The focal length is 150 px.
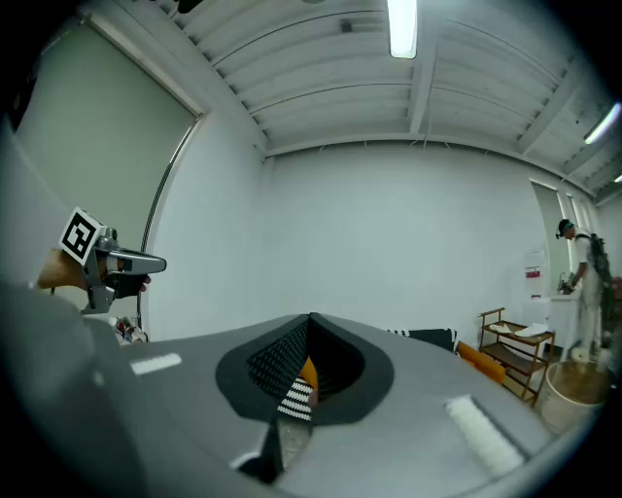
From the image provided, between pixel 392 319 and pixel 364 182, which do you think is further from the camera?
pixel 364 182

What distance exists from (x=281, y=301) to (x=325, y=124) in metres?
2.13

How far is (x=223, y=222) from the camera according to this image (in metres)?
1.32

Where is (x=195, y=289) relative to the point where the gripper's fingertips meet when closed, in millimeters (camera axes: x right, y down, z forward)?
(-976, 333, 913)

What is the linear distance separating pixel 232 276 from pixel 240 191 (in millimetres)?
962

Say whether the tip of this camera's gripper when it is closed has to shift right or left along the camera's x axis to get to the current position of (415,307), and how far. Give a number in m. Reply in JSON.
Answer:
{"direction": "right", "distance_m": 0.938}

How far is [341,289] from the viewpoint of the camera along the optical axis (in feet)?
4.42

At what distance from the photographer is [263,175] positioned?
6.206 feet

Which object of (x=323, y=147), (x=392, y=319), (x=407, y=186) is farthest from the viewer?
(x=323, y=147)

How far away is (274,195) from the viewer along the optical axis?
5.990 ft

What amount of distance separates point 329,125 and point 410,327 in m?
2.35

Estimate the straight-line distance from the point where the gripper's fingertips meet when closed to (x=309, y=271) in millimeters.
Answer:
1394

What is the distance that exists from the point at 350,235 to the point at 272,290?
102.3 centimetres

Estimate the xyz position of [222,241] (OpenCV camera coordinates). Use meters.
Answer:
(-0.888, -0.020, 1.314)

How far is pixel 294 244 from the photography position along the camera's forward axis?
1591 millimetres

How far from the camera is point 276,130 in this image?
1.63 meters

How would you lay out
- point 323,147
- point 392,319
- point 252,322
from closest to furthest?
point 392,319 → point 252,322 → point 323,147

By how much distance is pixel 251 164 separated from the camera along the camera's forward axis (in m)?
1.67

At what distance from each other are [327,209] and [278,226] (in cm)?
60.1

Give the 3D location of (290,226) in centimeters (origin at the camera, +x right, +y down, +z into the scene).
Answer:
(-25.2, -20.2, 165.7)

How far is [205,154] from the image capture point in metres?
1.05

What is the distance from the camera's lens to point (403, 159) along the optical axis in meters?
1.40

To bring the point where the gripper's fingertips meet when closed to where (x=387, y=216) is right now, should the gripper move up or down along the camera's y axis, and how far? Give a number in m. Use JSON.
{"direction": "up", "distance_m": 0.325}

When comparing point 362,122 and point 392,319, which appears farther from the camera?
point 362,122

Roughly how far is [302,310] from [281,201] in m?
1.29

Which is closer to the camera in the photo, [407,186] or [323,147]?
[407,186]

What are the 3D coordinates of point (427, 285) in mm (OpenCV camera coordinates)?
(1046, 380, 1106)
